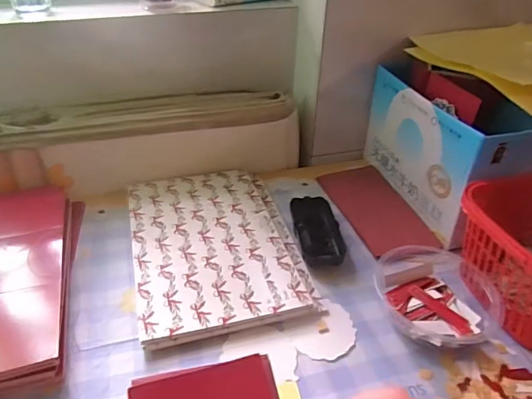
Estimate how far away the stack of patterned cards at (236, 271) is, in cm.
53.9
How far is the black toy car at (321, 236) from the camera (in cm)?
54.3
